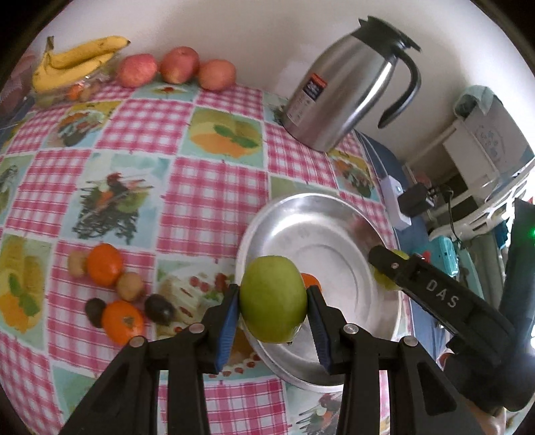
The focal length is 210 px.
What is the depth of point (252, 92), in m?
0.350
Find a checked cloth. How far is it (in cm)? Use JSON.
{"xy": [207, 187], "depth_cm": 22.3}
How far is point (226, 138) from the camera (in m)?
0.263
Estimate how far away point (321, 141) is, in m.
0.327
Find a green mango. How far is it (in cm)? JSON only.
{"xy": [272, 298], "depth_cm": 9.7}
